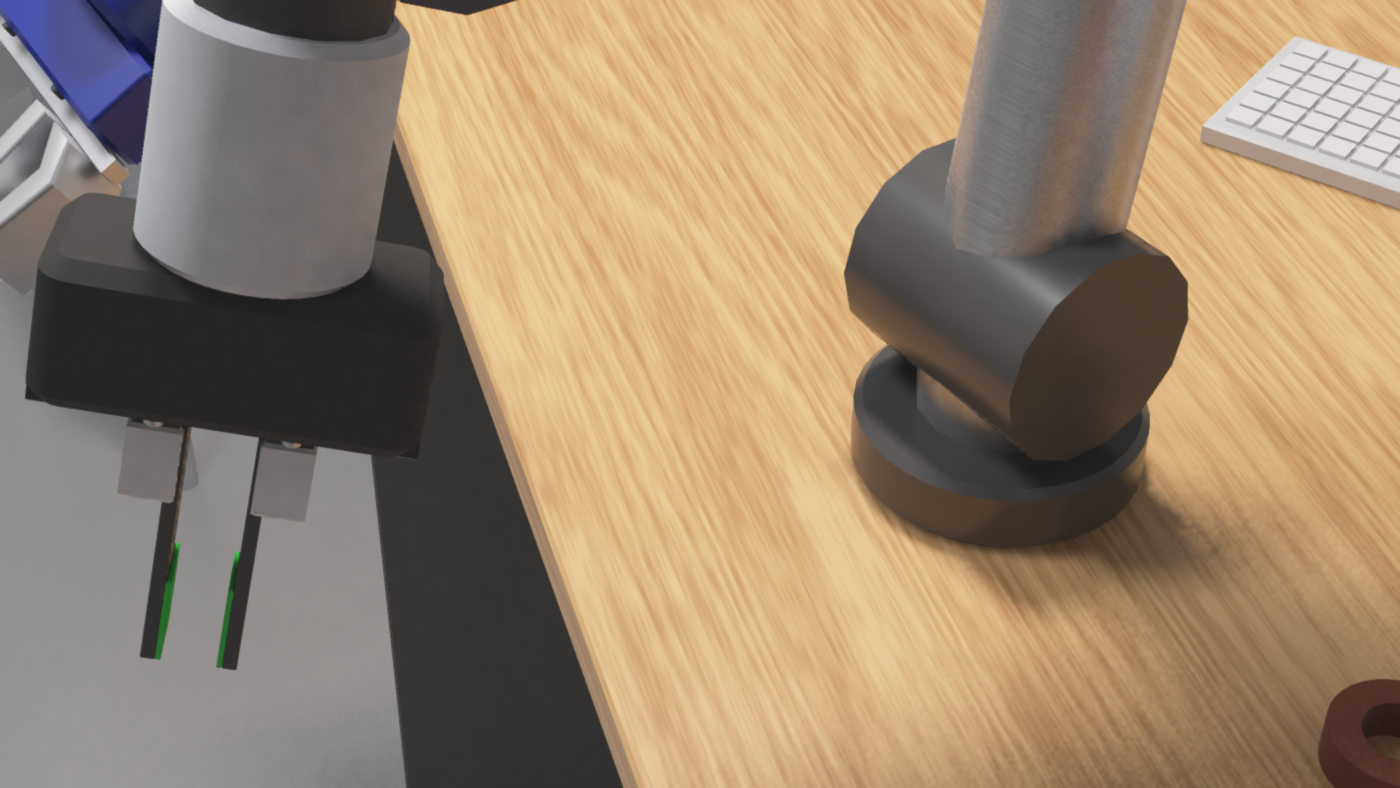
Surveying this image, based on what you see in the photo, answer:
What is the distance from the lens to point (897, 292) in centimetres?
99.0

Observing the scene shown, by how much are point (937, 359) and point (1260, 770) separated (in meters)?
0.223

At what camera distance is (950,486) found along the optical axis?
3.264 ft

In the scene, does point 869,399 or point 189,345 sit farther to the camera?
point 869,399

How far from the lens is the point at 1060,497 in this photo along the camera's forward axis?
99.2cm

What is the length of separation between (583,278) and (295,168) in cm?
66.3

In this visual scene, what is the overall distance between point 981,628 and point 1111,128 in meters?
0.224

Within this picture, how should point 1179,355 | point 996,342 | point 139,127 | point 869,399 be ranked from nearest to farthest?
point 139,127 < point 996,342 < point 869,399 < point 1179,355

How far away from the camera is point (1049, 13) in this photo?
0.893 m

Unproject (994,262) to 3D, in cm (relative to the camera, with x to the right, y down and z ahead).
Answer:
(12.6, -5.6, 95.3)

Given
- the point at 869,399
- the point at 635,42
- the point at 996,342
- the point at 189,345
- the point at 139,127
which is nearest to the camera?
the point at 189,345

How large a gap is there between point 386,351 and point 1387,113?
902 millimetres

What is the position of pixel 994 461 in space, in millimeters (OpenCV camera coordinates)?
(133, 31, 1005)

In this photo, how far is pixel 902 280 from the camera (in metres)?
0.986

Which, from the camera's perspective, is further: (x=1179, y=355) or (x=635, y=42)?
(x=635, y=42)

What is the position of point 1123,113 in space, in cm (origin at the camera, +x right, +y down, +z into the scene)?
(17.5, -11.6, 91.6)

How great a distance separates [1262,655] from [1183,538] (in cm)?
7.8

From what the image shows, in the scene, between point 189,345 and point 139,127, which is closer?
point 189,345

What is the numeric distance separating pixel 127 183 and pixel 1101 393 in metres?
1.389

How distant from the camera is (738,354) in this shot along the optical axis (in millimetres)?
1125

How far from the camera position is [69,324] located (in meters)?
0.529

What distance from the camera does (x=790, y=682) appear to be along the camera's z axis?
0.943 m

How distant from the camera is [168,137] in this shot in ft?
1.700
